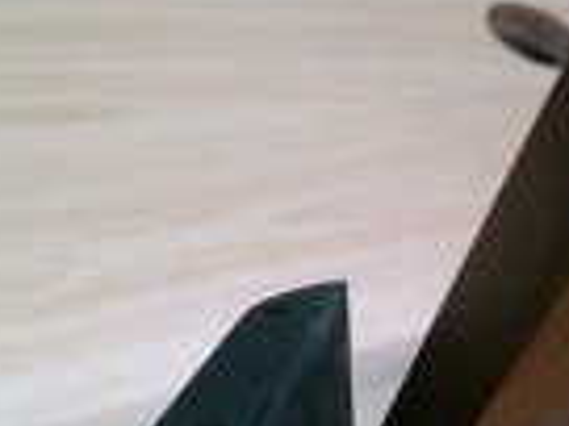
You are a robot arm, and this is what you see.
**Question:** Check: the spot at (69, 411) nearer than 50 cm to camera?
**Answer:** Yes

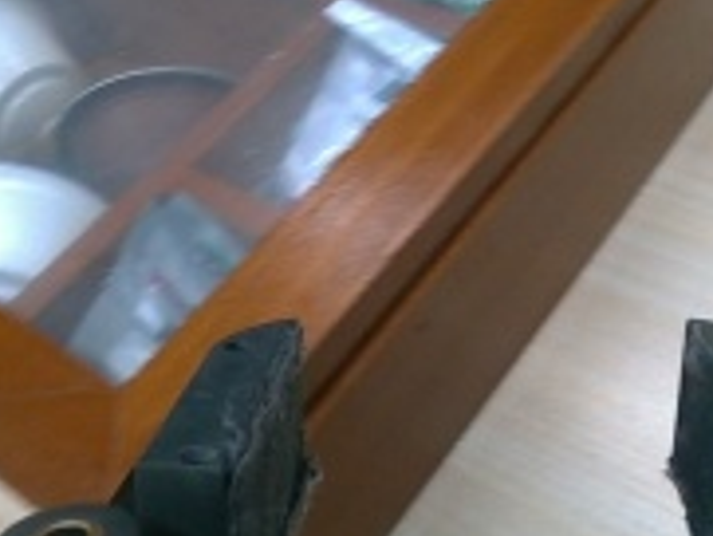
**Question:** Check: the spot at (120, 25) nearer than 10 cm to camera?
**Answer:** No

